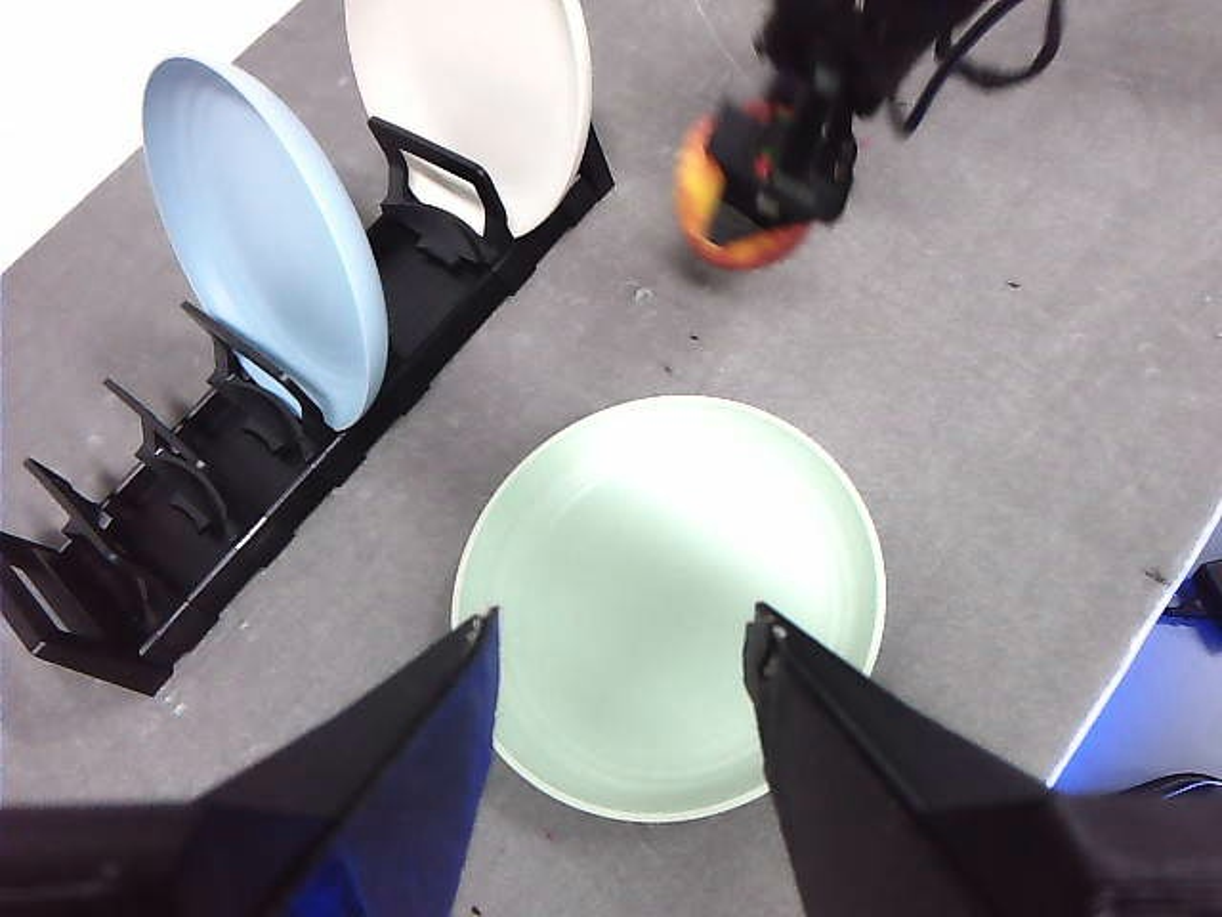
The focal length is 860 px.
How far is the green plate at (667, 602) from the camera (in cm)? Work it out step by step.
Physical size ~ 19.9 cm
Edges: (517, 773), (806, 438)
Size in pixels = sqrt((806 - 517)**2 + (773 - 438)**2) = 442 px
Depth = focal length * physical size / size in pixels = 860 * 19.9 / 442 = 38.7 cm
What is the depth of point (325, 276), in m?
0.451
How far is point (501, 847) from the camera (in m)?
0.384
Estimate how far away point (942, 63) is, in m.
0.512
